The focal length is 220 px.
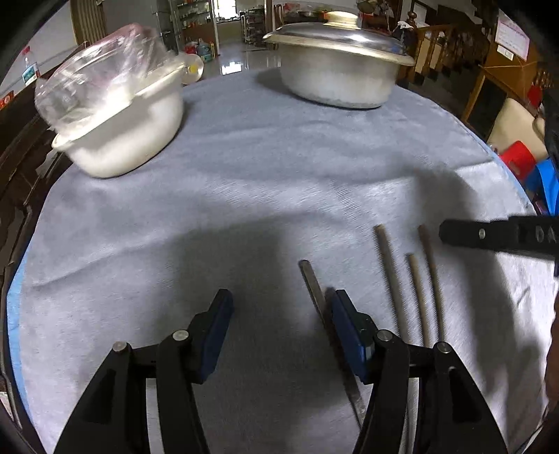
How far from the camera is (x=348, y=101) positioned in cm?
22.7

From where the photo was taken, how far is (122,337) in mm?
107

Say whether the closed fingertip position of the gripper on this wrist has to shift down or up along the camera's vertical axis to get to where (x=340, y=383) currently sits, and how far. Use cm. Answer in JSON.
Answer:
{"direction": "down", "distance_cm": 4.7}

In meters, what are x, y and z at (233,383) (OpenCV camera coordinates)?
(-0.026, 0.081, 0.100)

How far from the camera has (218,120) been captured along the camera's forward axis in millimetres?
227

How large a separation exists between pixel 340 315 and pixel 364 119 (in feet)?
0.813

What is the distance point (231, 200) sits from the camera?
0.530ft

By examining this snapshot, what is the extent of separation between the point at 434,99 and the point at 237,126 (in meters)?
2.749

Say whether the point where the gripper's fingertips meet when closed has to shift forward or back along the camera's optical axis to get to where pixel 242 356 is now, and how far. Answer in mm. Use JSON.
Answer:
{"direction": "back", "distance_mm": 22}

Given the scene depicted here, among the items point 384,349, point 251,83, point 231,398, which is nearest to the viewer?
point 384,349

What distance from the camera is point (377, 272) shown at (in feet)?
0.431

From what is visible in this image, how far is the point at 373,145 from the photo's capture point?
200 millimetres

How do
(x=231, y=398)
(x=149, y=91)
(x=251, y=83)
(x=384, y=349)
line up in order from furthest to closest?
(x=251, y=83) > (x=149, y=91) > (x=231, y=398) > (x=384, y=349)

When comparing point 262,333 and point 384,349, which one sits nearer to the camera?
point 384,349

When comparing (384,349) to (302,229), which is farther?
(302,229)

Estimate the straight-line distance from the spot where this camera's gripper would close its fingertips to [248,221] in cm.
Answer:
5.7

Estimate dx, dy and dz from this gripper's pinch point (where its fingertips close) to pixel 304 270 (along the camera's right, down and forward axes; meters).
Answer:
(0.016, -0.016, 0.003)

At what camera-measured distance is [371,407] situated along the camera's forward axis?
43 mm

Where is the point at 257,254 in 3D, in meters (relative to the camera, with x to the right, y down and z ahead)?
(-0.014, 0.010, 0.139)

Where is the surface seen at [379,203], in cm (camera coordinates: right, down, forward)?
(8.2, -3.0, 16.0)

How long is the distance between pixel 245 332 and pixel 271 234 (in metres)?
0.067

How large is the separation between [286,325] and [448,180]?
0.751 feet

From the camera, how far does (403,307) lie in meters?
0.119

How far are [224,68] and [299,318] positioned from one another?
3.193 m

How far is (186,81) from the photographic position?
160.2 centimetres

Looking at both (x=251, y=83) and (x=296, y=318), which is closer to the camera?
(x=296, y=318)

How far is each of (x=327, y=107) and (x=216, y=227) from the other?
0.221 meters
